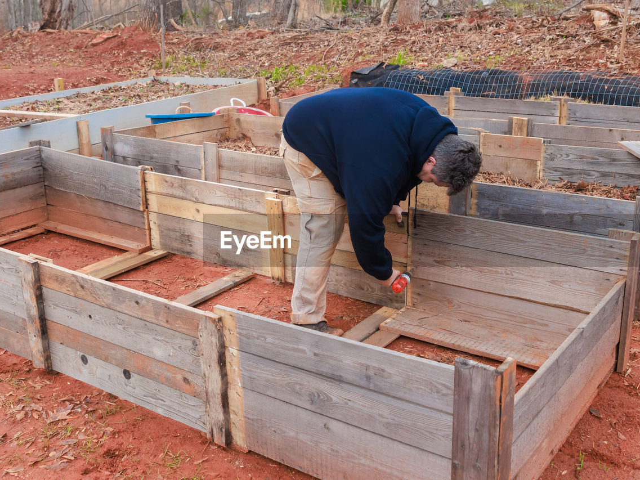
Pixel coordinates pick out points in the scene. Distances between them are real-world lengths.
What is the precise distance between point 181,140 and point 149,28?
13.5m

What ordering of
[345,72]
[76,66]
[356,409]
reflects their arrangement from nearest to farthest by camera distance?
[356,409] < [345,72] < [76,66]

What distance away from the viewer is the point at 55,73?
15.8 meters

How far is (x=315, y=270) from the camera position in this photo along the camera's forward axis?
14.2ft

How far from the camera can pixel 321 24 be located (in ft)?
67.0

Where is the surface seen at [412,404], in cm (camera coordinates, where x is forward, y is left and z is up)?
(273, -40, -72)

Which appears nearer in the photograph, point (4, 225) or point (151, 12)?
point (4, 225)

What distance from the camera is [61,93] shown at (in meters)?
11.8

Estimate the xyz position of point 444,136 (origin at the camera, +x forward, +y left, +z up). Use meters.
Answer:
(3.65, -0.72, 0.60)

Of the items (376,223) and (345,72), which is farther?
(345,72)

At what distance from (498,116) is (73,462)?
311 inches

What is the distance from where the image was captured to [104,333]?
12.4 feet

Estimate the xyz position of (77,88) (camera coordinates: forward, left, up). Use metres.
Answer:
(13.43, 5.25, 3.28)

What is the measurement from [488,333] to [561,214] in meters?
1.19

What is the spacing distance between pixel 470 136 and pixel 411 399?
16.3 feet

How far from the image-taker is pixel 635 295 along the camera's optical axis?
4521mm

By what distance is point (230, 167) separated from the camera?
7.05 metres

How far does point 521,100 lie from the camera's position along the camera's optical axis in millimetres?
9662

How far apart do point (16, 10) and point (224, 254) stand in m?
31.0

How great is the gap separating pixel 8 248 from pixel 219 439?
4.14m

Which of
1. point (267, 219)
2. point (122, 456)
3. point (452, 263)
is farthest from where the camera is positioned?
point (267, 219)

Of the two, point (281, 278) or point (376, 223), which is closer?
point (376, 223)

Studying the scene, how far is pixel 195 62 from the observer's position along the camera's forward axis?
17686 mm
